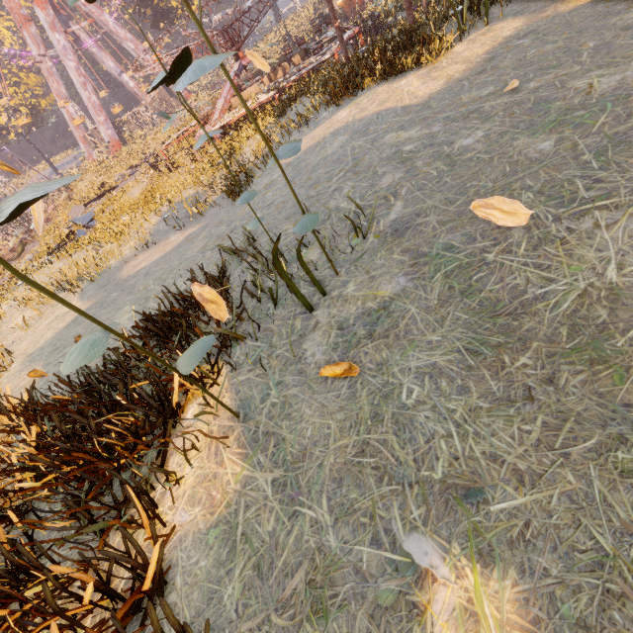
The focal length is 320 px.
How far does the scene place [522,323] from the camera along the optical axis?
1.86 m

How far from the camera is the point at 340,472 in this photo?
1766 millimetres

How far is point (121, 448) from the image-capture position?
8.51 ft

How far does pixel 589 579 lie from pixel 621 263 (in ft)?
5.36

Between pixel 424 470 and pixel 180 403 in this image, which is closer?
pixel 424 470

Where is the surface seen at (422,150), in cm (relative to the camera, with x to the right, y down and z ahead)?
(133, -207, 395)

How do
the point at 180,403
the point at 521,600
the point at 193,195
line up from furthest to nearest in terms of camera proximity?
1. the point at 193,195
2. the point at 180,403
3. the point at 521,600

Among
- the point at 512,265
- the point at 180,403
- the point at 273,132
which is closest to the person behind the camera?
the point at 512,265

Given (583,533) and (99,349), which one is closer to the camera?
(583,533)

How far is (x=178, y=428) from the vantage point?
2.58 m

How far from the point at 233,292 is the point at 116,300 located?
351 cm

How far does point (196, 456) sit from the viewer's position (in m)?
2.30

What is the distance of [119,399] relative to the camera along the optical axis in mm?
2732

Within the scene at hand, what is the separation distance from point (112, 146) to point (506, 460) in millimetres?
47832

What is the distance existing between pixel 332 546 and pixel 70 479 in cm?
231

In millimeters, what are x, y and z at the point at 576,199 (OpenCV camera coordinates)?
(1886, -851, 2299)

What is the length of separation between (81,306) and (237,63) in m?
15.9

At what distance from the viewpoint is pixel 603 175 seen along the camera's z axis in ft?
7.65

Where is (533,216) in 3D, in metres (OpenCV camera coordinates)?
(1.63, -0.75, 2.38)

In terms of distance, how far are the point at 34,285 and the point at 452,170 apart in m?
3.56

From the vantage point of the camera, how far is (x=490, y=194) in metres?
2.77

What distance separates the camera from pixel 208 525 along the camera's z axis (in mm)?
1908

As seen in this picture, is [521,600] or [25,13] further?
[25,13]
